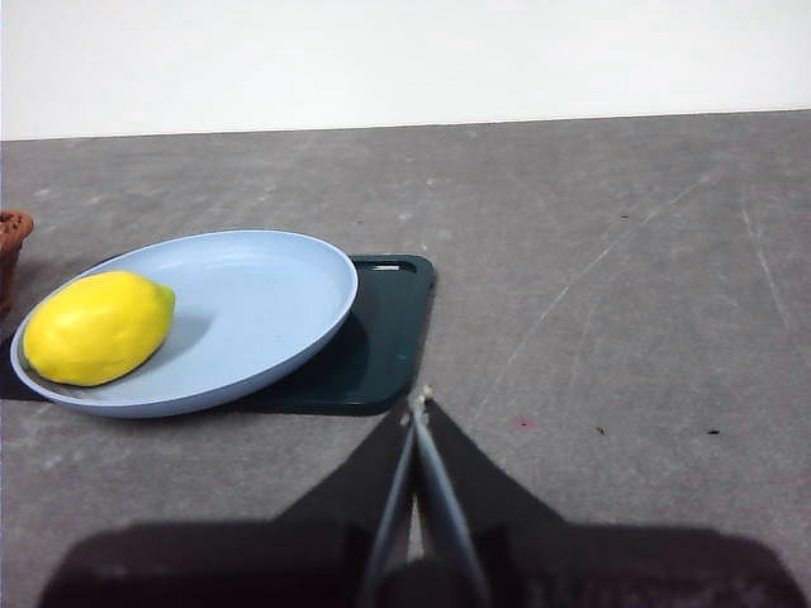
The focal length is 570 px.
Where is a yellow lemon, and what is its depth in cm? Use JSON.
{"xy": [96, 326], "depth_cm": 30.1}
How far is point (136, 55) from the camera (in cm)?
73.7
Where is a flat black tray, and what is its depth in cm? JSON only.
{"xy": [380, 329], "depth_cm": 35.8}
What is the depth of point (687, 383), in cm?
30.5
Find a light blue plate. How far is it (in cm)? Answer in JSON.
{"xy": [265, 305], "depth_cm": 38.3}
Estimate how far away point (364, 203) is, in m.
0.541
